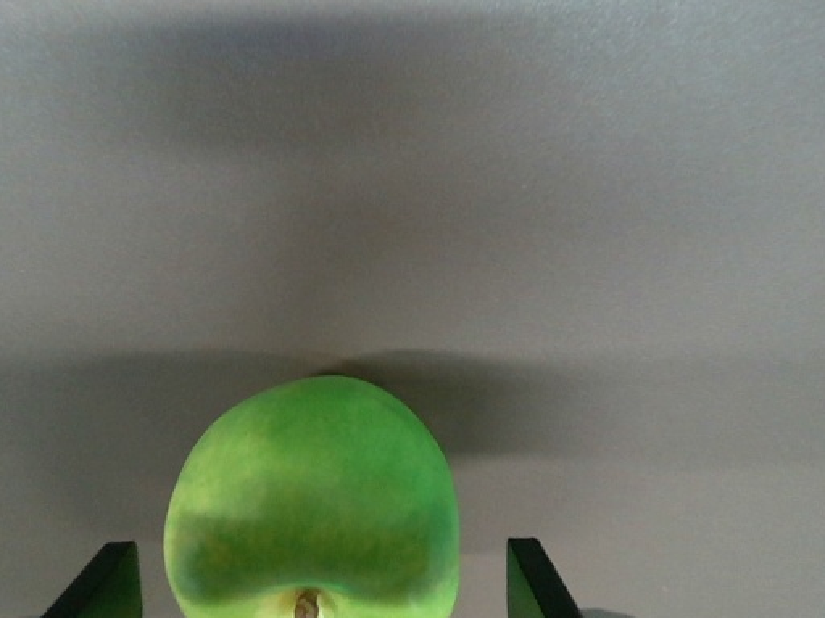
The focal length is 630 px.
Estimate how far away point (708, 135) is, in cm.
15.7
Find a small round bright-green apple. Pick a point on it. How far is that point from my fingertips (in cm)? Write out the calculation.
Where the fingertips would meet: pixel (323, 551), depth ~ 16.4 cm
Small round bright-green apple: pixel (313, 523), depth ~ 14.8 cm
Ahead = object depth - fingertip depth = 14.8 - 16.4 = -1.6 cm
Right of the fingertips ~ -0.1 cm
Down from the fingertips ~ -1.2 cm
Distance = sqrt(ahead**2 + right**2 + down**2) = sqrt((-1.6)**2 + (-0.1)**2 + (-1.2)**2) = 2.0 cm
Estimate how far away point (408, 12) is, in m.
0.152
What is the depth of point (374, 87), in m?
0.161
